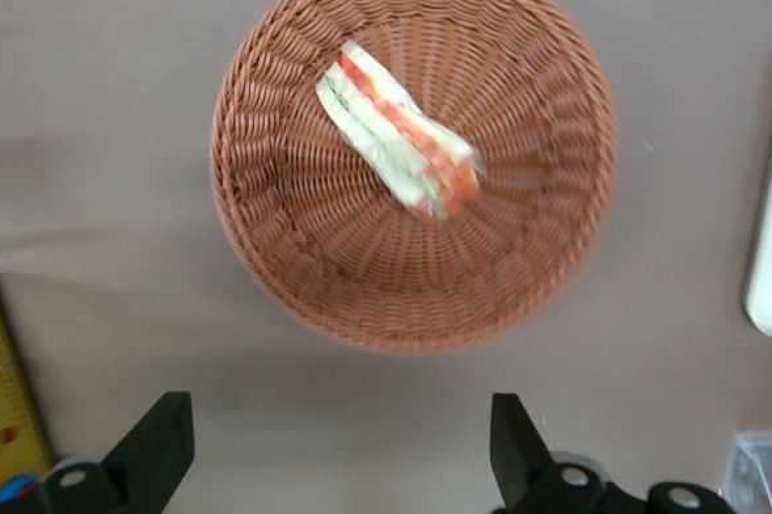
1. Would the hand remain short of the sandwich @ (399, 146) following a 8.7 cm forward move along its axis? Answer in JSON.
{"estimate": true}
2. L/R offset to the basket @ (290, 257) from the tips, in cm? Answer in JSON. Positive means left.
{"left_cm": 6.2}
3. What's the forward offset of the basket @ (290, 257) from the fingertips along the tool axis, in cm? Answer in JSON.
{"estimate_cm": 25.2}
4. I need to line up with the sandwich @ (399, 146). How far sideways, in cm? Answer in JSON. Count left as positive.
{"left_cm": -2.3}
